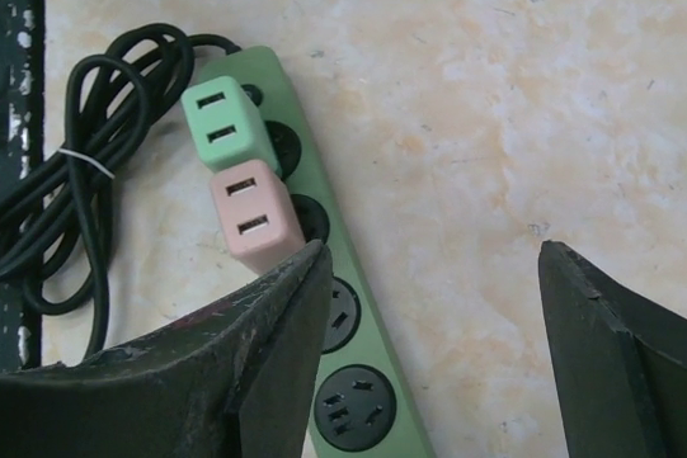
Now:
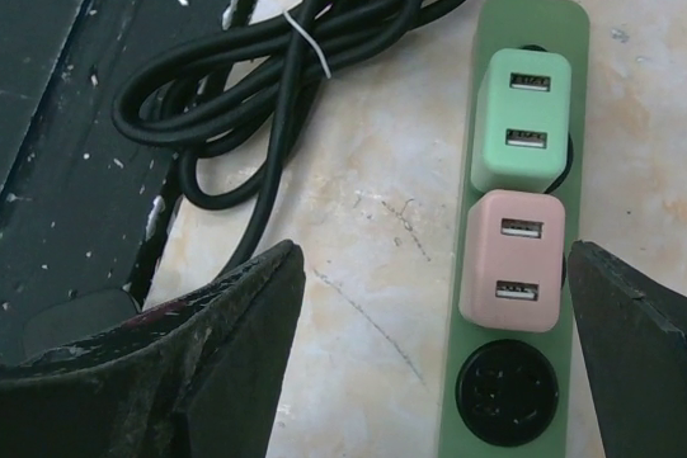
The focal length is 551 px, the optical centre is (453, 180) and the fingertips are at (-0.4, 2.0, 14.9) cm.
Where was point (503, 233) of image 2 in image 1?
[231, 197]
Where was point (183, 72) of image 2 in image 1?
[2, 225]
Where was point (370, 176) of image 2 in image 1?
[180, 232]
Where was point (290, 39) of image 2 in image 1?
[68, 164]
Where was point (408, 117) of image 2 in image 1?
[191, 179]
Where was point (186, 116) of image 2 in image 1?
[15, 248]
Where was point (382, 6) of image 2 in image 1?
[126, 111]
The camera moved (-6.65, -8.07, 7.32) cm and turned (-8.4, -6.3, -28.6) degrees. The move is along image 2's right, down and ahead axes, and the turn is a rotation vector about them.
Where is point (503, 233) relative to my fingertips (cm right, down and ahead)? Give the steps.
Same point in image 1: (231, 197)
Lens distortion: small
With the camera's turn undone = (231, 197) rotated by (8.4, 6.3, 28.6) degrees = (331, 28)
Shift in y = 28 - 233 = -205 px
Pixels from centre = 28 - 180 = -152 px
Depth = (focal length · move down - pixels from centre · move ahead) / shift = (551 · (-8.07) - (-152) · 7.32) / (-205) = (-4446.57 - (-1112.64)) / (-205) = -3333.93 / (-205) = 16.3 cm
Right of the camera = (x - centre x) · depth / focal length = (503 - 453) · 16.3 / 551 = 1.5 cm
Down from the camera = (y - centre y) · depth / focal length = (233 - 180) · 16.3 / 551 = 1.6 cm
Offset = (right, down, depth) - fingertips = (1.5, 1.6, 16.3) - (-0.4, 2.0, 14.9) = (1.9, -0.4, 1.4) cm
Between the fingers? maybe
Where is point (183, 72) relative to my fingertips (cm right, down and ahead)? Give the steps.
Same point in image 1: (2, 225)
Lens distortion: small
With the camera's turn undone = (2, 225) rotated by (8.4, 6.3, 28.6) degrees = (133, -49)
Shift in y = -49 - 72 = -121 px
Pixels from centre = -49 - 180 = -229 px
Depth = (focal length · move down - pixels from centre · move ahead) / shift = (551 · (-8.07) - (-229) · 7.32) / (-121) = (-4446.57 - (-1676.28)) / (-121) = -2770.29 / (-121) = 22.9 cm
Right of the camera = (x - centre x) · depth / focal length = (183 - 453) · 22.9 / 551 = -11.2 cm
Down from the camera = (y - centre y) · depth / focal length = (72 - 180) · 22.9 / 551 = -4.5 cm
Offset = (right, down, depth) - fingertips = (-11.2, -4.5, 22.9) - (-0.4, 2.0, 14.9) = (-10.8, -6.5, 8.0) cm
Between the fingers? no
